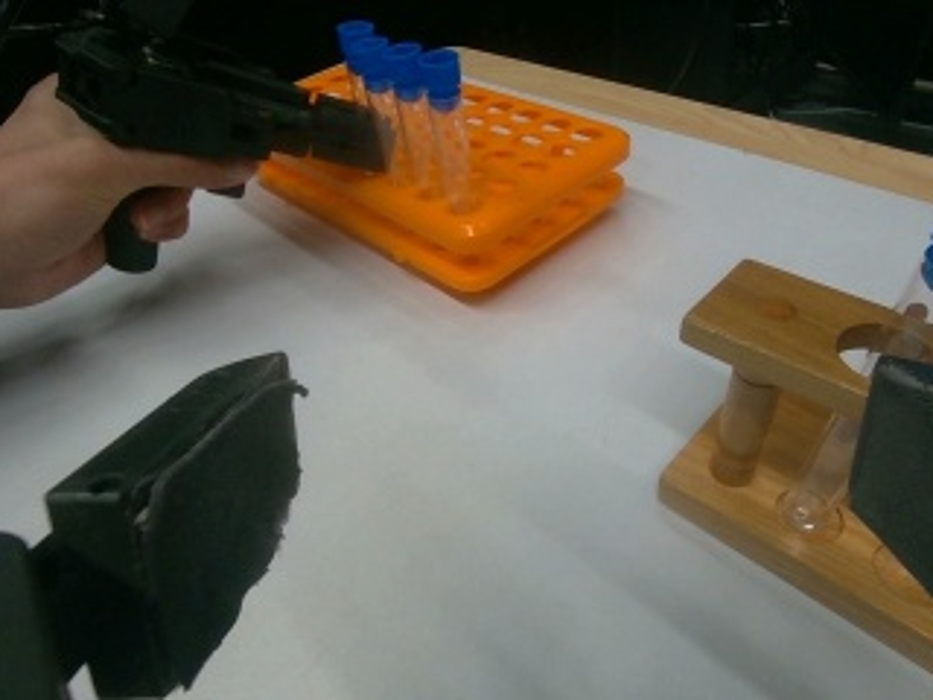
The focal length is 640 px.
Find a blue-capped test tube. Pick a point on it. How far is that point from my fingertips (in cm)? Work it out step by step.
Where the fingertips would meet: pixel (559, 386), depth ≈ 11.2 cm
Blue-capped test tube: pixel (438, 62), depth ≈ 24.7 cm
Ahead = object depth − fingertip depth = 24.7 − 11.2 = 13.5 cm
Right of the fingertips ≈ -3.6 cm
Down from the fingertips ≈ -11.8 cm
Total distance = √(ahead² + right² + down²) = √(13.5² + (-3.6)² + (-11.8)²) = 18.3 cm
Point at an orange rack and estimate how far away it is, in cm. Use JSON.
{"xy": [546, 153], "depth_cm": 32.9}
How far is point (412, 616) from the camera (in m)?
0.20
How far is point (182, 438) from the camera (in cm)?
6.6
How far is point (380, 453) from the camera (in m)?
0.25
